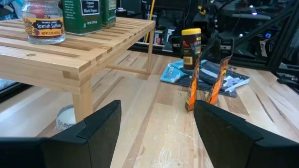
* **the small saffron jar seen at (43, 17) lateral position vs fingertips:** left 11.4 centimeters
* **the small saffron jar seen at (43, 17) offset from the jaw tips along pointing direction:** 9.0 centimeters
